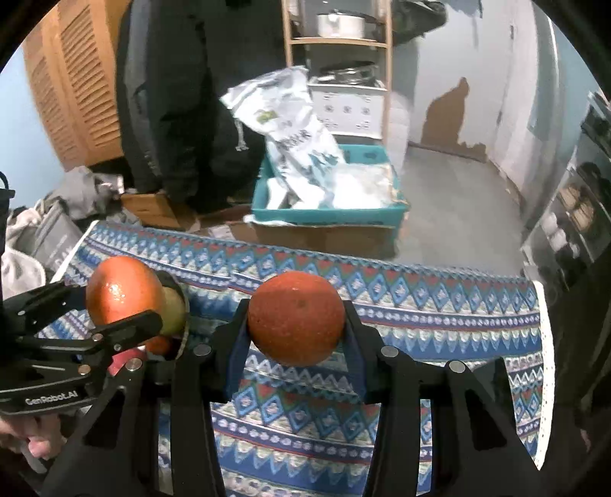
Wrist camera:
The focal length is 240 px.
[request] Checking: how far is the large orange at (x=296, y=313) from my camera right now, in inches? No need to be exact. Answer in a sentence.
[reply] Measured from the camera, the large orange at (x=296, y=313) is 4in away.
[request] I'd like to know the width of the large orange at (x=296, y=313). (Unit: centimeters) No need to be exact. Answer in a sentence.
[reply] To grasp the large orange at (x=296, y=313), the gripper must open about 4cm.
